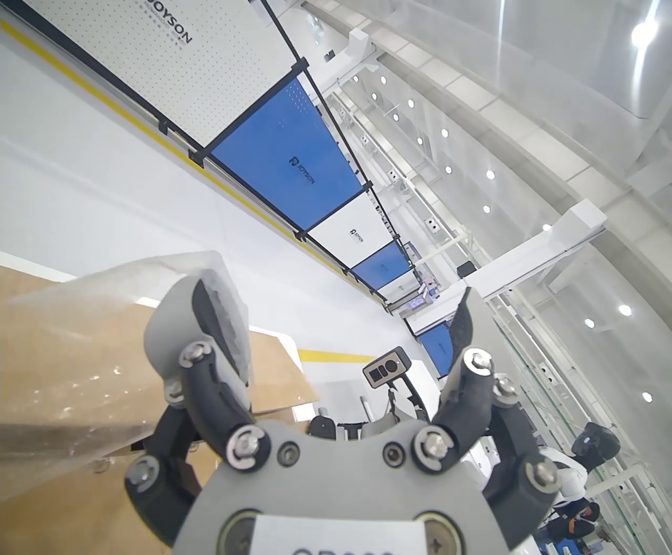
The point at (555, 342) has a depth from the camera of 7.5 meters.
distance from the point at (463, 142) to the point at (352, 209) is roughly 7.5 meters
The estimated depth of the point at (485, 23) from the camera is 6.0 meters.
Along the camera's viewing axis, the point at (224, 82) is 1.7 meters out.
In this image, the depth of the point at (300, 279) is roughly 2.7 meters.
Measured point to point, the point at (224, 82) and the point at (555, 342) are 10.0 meters apart.
